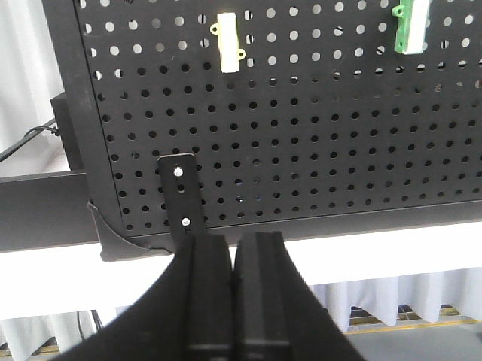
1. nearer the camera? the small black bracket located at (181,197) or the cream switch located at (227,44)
The cream switch is nearer the lens.
